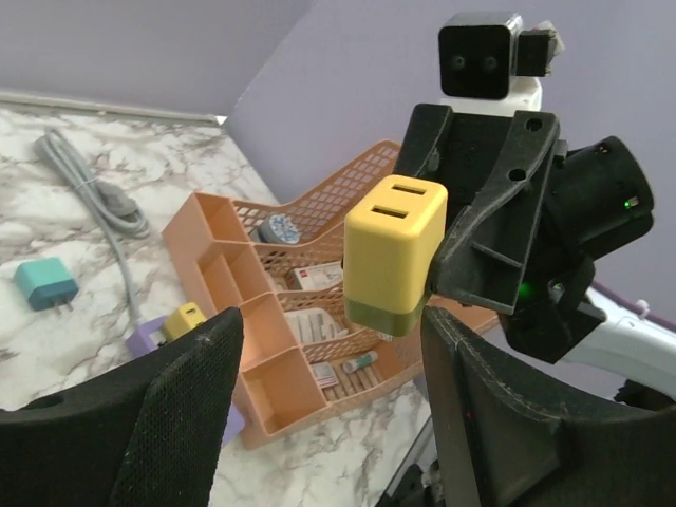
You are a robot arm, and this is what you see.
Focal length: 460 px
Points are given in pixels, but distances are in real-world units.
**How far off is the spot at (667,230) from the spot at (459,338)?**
About 73.4 cm.

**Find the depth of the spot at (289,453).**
About 57.1 cm.

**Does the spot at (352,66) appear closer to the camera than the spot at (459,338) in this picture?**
Nope.

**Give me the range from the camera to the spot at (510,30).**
About 23.8 cm.

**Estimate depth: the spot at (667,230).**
About 67.1 cm.

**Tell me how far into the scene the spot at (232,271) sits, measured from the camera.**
About 63.8 cm.

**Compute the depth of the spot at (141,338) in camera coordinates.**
About 50.0 cm.

